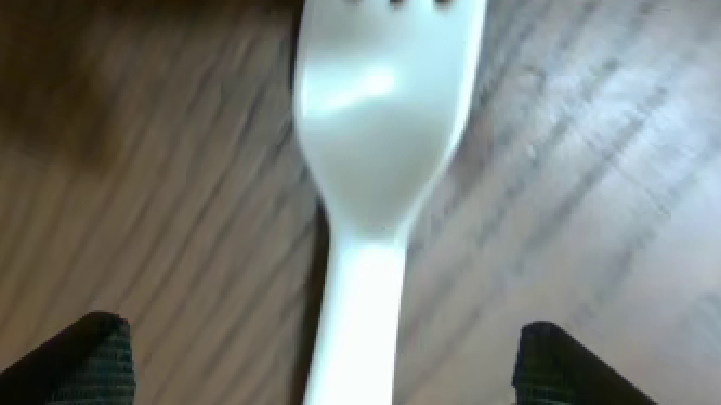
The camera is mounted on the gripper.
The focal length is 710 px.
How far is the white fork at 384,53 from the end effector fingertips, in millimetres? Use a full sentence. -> From the end effector fingertips to the white fork at 384,53 it is 44 mm.
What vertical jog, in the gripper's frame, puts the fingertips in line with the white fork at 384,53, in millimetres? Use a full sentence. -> The up/down move of the end effector in its own frame that lines it up with the white fork at 384,53 is 39 mm up.
